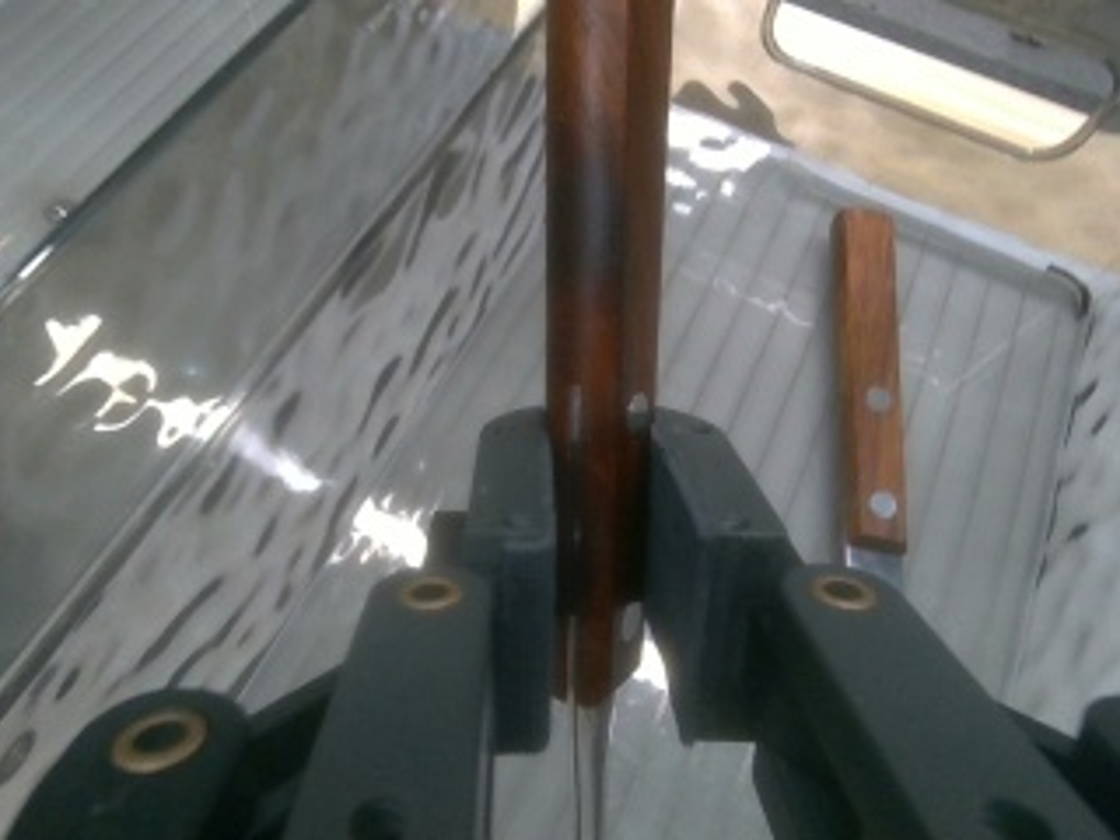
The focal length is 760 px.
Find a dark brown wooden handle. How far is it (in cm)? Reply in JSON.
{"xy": [869, 407], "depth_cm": 18.9}
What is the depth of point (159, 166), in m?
0.125
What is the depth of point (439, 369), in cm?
18.0
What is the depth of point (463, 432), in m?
0.187
